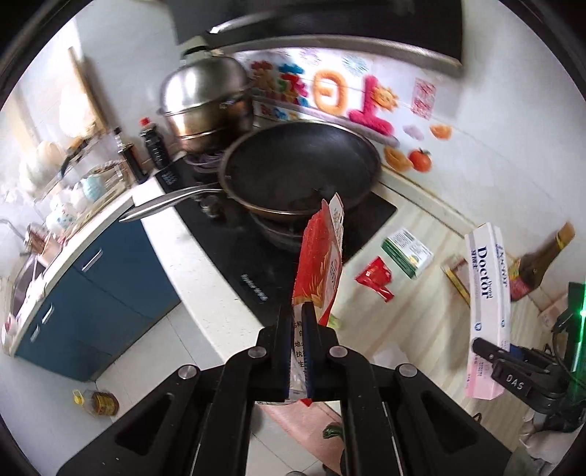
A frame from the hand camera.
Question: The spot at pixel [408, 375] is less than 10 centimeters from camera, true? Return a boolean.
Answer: true

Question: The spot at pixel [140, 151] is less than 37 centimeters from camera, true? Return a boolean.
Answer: false

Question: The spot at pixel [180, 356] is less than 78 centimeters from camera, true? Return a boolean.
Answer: false

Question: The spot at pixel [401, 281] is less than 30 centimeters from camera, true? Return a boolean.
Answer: false

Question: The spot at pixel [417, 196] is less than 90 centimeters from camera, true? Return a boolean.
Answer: true

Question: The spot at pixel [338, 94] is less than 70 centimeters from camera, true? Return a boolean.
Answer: true

